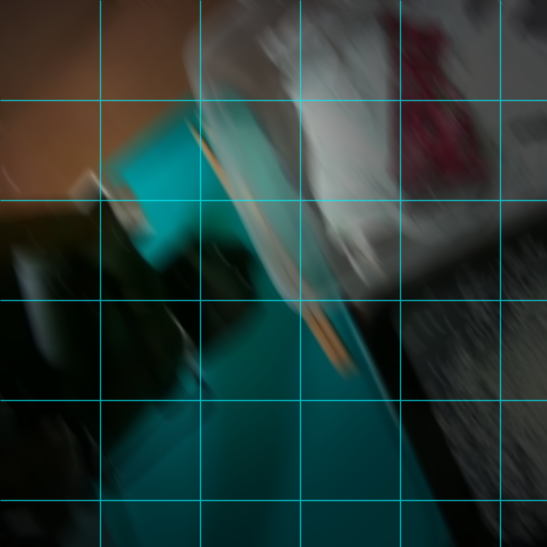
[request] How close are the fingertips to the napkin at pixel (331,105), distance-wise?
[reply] ~0.300 m
